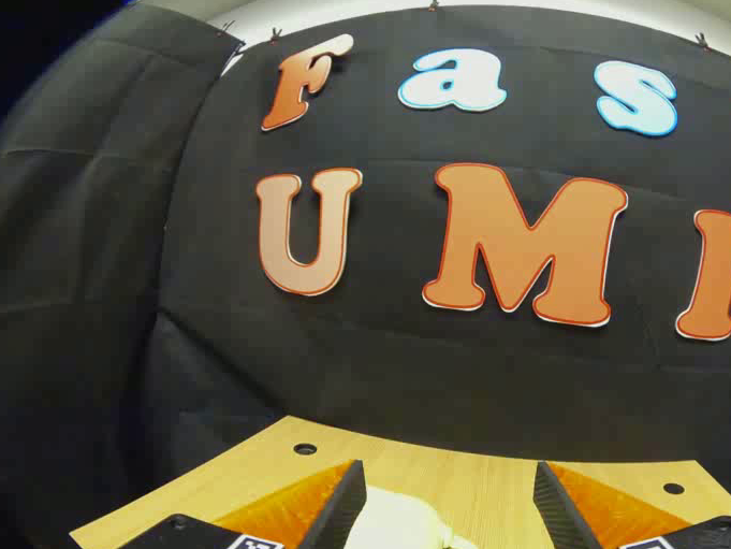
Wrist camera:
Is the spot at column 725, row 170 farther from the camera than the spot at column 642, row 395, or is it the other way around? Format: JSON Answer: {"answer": "spot at column 642, row 395"}
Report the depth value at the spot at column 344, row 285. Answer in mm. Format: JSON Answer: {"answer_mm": 777}
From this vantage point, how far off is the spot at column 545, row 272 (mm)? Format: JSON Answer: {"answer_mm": 606}
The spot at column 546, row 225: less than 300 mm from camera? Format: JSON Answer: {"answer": false}
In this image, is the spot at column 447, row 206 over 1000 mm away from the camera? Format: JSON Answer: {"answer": false}
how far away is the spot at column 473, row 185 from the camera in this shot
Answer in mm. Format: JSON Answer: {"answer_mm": 636}
